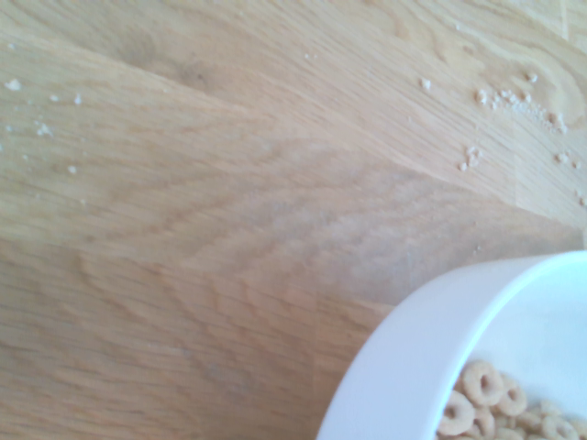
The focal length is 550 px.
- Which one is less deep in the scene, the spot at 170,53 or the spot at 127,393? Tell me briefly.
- The spot at 127,393.
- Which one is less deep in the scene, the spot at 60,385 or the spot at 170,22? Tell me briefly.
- The spot at 60,385.
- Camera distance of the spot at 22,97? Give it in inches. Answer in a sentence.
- The spot at 22,97 sits about 4.9 in away.
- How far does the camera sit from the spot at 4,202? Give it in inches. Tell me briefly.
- 4.7 in, roughly.
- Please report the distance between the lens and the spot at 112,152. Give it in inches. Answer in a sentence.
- That's 5.3 in.
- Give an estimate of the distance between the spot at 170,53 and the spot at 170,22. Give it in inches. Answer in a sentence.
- The distance is about 0.4 in.
